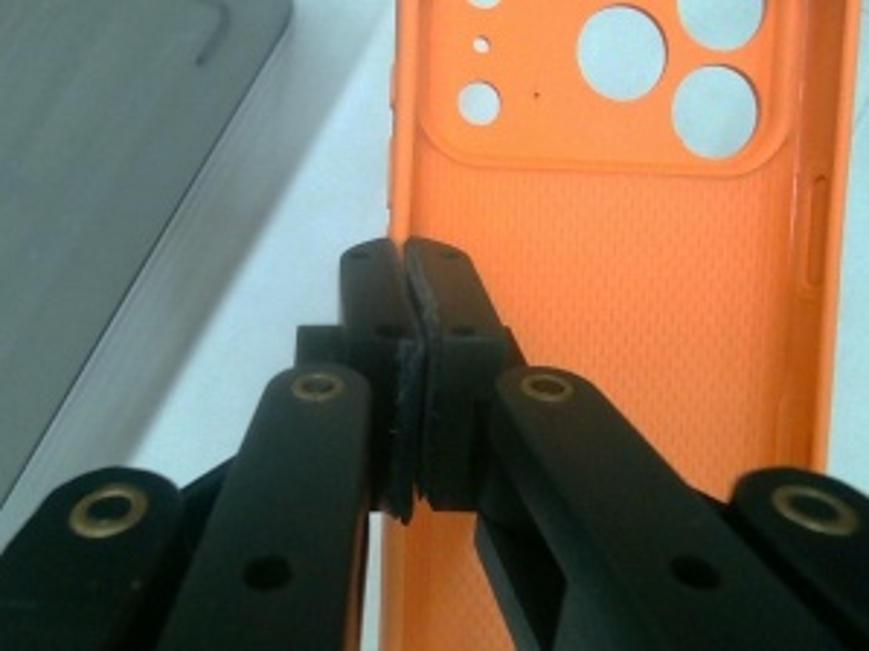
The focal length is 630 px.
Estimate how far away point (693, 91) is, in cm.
18.9
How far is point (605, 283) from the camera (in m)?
0.105
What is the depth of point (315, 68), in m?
0.199
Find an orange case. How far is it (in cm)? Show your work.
Pixel: (652, 251)
Endpoints: (395, 236), (839, 250)
Apparent size = √((839 - 395)² + (250 - 236)²) = 444 px
Actual size ≈ 6.9 cm
Distance = focal length × actual size / apparent size = 630 × 6.9 / 444 = 9.8 cm
